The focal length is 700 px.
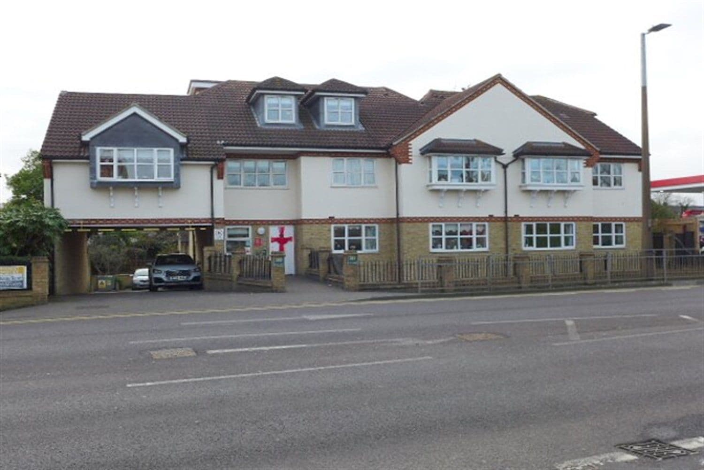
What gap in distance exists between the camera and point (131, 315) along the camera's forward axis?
18.0 meters

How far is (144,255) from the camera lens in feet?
195

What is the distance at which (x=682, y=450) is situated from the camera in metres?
6.25

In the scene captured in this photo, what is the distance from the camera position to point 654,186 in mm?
61062

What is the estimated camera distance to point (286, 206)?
31625mm

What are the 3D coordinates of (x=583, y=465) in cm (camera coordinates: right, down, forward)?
(191, 190, 580)

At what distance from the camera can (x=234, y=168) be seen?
31.0m

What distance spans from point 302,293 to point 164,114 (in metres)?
12.3

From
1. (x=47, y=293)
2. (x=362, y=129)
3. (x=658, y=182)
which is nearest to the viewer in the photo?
(x=47, y=293)

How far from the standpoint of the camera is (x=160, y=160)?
28000 mm

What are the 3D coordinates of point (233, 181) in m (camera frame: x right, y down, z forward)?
(-5.21, -2.34, 30.91)

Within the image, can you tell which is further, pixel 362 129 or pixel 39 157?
pixel 362 129

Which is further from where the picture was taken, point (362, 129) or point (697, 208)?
point (697, 208)

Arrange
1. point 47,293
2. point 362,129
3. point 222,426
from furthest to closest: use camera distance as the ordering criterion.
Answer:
point 362,129 > point 47,293 > point 222,426

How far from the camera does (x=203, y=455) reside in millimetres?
6012

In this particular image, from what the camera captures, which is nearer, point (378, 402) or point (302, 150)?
point (378, 402)

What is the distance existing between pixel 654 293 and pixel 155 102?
72.3ft

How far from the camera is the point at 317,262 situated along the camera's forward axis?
29125mm

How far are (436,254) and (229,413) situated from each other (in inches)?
974

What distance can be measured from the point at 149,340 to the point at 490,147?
22.3 meters

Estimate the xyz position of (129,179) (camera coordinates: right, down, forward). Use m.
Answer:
(-8.73, -2.18, 27.56)

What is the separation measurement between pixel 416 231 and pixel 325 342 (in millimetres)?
19395

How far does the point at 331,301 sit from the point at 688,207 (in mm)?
62101
